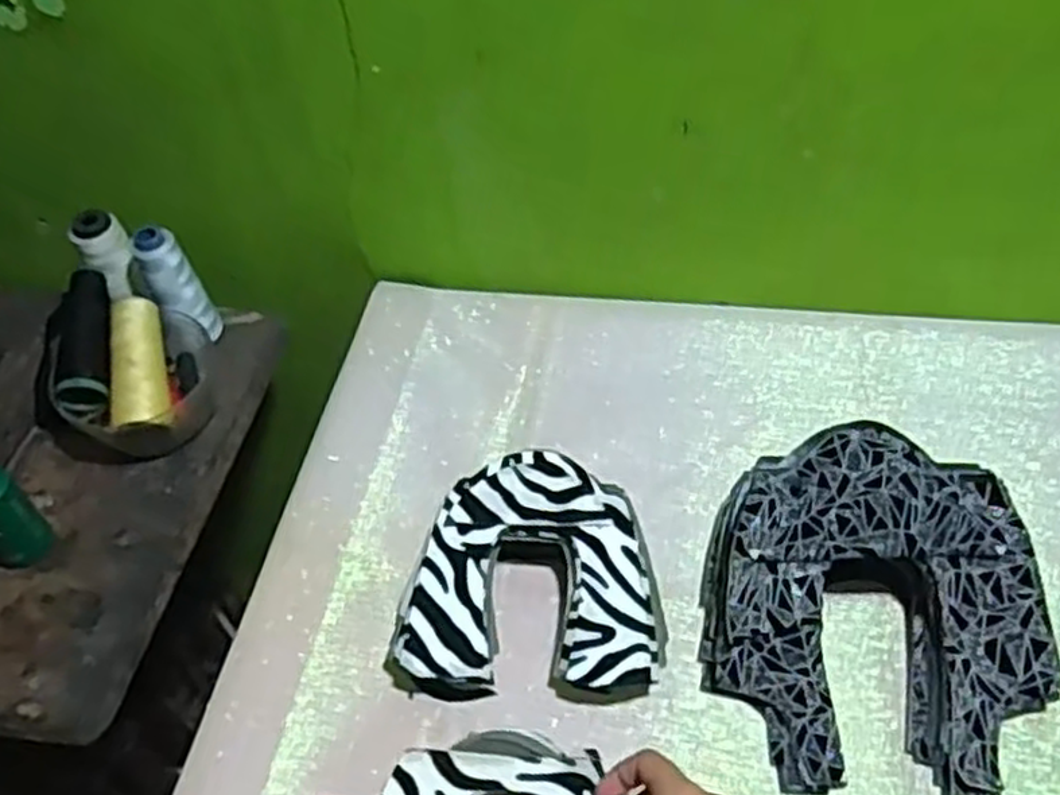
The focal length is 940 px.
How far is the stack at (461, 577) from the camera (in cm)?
61.1
